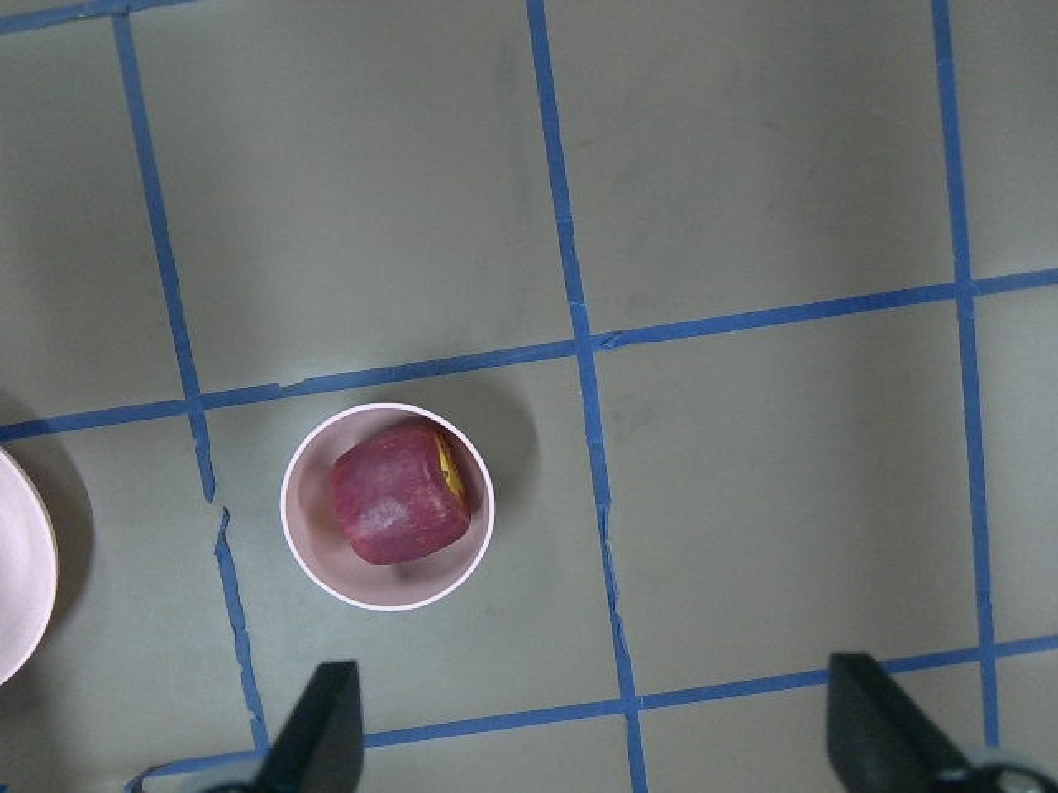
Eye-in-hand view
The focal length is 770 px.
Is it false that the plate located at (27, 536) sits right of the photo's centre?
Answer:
yes
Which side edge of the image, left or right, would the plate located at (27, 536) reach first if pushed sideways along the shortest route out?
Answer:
left
